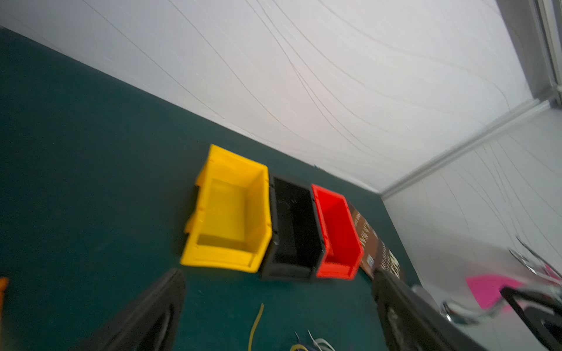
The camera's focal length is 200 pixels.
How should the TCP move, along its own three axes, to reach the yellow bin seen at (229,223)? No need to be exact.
4 in left, 6 in down, 9 in forward

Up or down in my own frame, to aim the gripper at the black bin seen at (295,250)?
down

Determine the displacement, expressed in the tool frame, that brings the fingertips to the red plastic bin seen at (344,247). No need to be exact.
6 in right, 11 in down, 11 in forward

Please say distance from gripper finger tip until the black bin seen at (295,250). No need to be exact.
14 in

